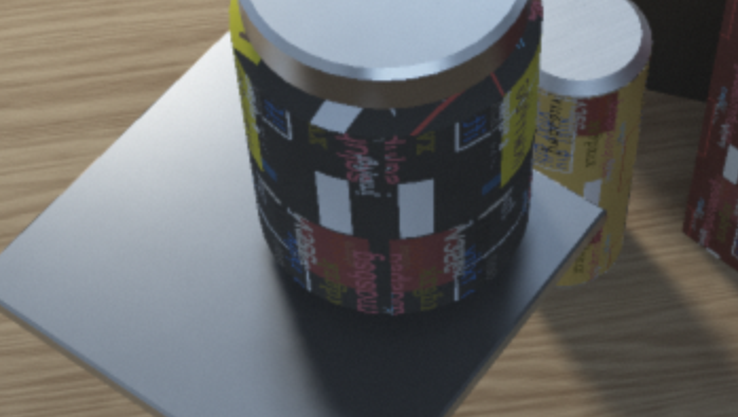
Seen from the camera, the spot at pixel (369, 28) lies at a depth of 42.0 cm.
Looking at the jar at (388, 81) and the spot at pixel (667, 161), what sits nearer the lens is the jar at (388, 81).
The distance separating the spot at pixel (278, 379) and the jar at (388, 81) is roughly 11.3 cm.
The depth gap between the spot at pixel (542, 286) and the farther spot at pixel (106, 94) is 27.8 cm.
